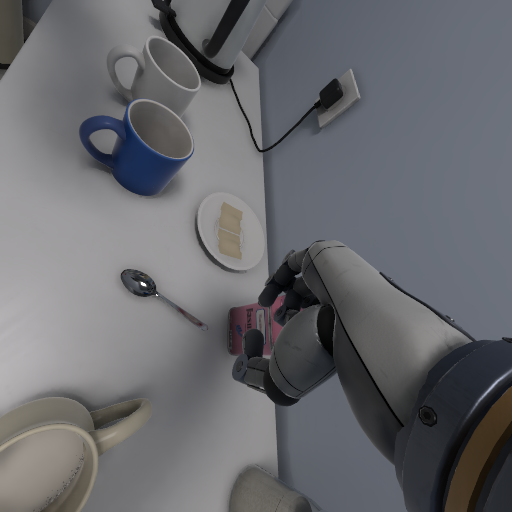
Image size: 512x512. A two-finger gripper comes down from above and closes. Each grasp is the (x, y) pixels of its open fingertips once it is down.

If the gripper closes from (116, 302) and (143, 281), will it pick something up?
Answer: No

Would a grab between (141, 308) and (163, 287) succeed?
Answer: Yes

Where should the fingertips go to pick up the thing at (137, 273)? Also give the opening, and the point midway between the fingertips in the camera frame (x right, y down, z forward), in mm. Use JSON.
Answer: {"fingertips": [[154, 308], [168, 291]], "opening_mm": 29, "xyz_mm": [-125, 57, 294]}

